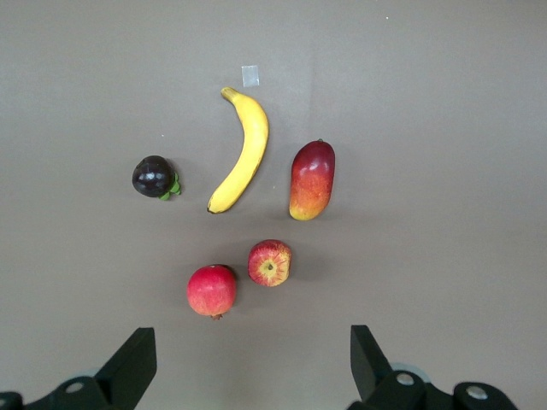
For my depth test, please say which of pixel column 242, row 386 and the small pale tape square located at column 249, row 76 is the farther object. It's pixel column 242, row 386.
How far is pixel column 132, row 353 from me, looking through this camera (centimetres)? 12.6 centimetres, roughly.
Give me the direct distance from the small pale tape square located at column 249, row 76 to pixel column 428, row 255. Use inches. Looks like 16.0 inches.
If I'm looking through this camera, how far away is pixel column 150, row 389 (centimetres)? Depth: 61.0 centimetres.
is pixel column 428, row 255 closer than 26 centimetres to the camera no
